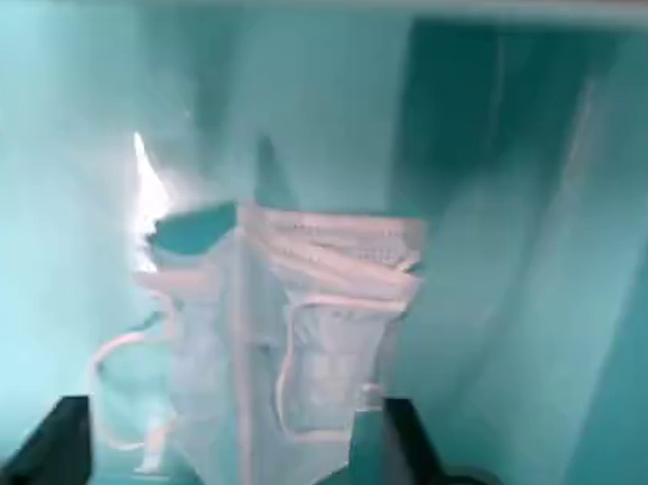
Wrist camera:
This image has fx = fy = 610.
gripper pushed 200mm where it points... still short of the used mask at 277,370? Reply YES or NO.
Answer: NO.
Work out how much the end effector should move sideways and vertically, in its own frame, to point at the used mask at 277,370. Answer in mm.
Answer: right: 9, down: 23
